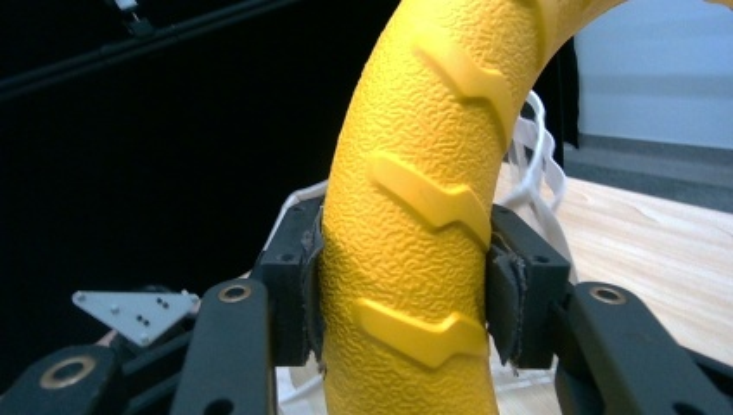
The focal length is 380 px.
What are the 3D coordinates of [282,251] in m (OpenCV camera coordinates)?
(-0.017, 0.009, 0.079)

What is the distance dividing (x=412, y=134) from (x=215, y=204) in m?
1.224

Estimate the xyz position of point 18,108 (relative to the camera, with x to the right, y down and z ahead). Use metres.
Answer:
(-0.838, -0.243, 0.901)

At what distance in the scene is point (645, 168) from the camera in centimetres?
147.2

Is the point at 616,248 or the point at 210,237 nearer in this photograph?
the point at 616,248

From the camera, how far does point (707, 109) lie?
1288 millimetres

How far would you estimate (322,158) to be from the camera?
4.355 ft

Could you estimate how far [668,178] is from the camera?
1.379 meters

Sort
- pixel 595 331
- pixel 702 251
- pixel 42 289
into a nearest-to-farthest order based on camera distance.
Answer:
pixel 595 331, pixel 702 251, pixel 42 289

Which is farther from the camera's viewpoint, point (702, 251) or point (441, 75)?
point (702, 251)

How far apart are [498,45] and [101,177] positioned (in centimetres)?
122.3

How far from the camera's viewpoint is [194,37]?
1.001 m

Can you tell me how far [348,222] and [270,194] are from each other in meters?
1.236

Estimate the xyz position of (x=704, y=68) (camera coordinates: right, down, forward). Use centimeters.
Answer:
(112.5, -46.4, 123.6)

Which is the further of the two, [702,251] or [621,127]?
[621,127]

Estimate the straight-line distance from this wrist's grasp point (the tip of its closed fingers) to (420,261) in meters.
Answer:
0.035

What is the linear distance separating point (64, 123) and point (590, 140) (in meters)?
1.889

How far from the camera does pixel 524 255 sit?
77 mm

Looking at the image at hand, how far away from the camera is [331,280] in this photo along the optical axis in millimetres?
84

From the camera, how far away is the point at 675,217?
42.0 cm

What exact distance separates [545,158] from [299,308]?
0.844 ft

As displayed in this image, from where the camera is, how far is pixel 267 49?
1117mm

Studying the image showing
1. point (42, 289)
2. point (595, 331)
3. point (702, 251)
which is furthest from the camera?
point (42, 289)

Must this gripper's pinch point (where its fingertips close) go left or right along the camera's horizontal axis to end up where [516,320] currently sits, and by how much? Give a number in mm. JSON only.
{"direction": "right", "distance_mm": 22}

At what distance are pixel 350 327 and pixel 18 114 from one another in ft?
3.950

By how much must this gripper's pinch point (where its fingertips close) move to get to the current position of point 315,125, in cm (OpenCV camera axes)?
(-17.7, -29.1, 116.5)

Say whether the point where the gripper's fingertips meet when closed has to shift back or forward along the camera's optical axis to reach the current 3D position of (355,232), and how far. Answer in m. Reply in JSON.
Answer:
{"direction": "back", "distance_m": 0.032}
